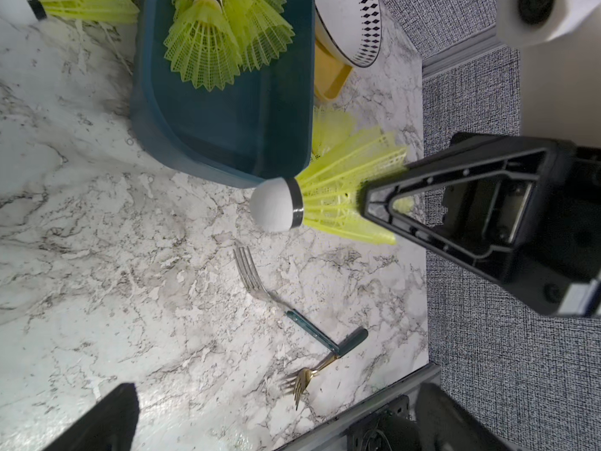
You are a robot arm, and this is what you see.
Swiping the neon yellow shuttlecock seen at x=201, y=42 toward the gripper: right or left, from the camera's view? right
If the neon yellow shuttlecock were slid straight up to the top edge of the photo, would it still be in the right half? no
